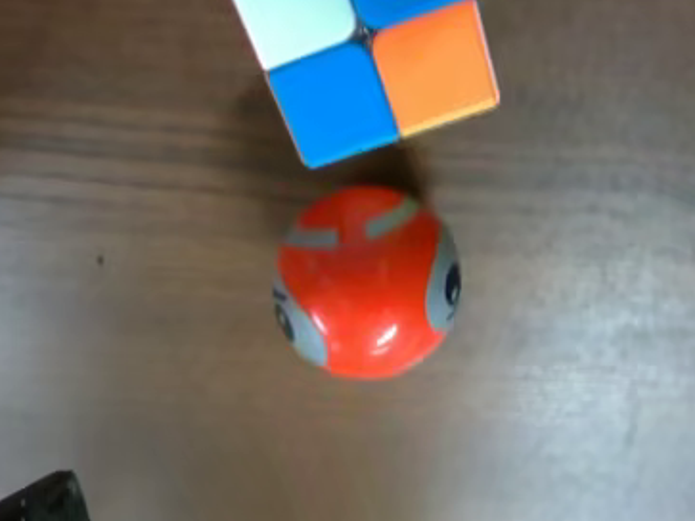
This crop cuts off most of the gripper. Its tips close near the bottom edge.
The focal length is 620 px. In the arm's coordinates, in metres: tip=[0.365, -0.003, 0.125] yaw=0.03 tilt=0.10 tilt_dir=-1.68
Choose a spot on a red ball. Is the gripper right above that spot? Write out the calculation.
Red ball: pixel (368, 263)
Where the gripper would land: (393, 246)
Offset right in the image ~ -0.006 m
Offset up in the image ~ -0.004 m
Image right, in the arm's axes = (cos(yaw), sin(yaw)) = (cos(0.03), sin(0.03)) = (1.000, 0.030)
Image up, in the arm's axes = (-sin(yaw), cos(yaw)) = (-0.030, 1.000)
Move = offset right * image right + offset up * image up = -0.006 * (1.000, 0.030) + (-0.004) * (-0.030, 1.000) = (-0.006, -0.004) m
Target = tip + move = (0.365, -0.003) + (-0.006, -0.004) = (0.359, -0.007) m
Distance to move = sqrt((-0.006)**2 + (-0.004)**2) = 0.007 m
Lined up (within 0.02 m)? 0.007 < 0.02, so yes
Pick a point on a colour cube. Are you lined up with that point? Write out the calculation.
Colour cube: pixel (357, 4)
Where the gripper would land: (393, 246)
Offset right in the image ~ -0.008 m
Offset up in the image ~ 0.061 m
Image right, in the arm's axes = (cos(yaw), sin(yaw)) = (cos(0.03), sin(0.03)) = (1.000, 0.030)
Image up, in the arm's axes = (-sin(yaw), cos(yaw)) = (-0.030, 1.000)
Move = offset right * image right + offset up * image up = -0.008 * (1.000, 0.030) + 0.061 * (-0.030, 1.000) = (-0.010, 0.061) m
Target = tip + move = (0.365, -0.003) + (-0.010, 0.061) = (0.355, 0.058) m
Distance to move = sqrt((-0.010)**2 + 0.061**2) = 0.062 m
Lined up (within 0.02 m)? 0.062 >= 0.02, so no
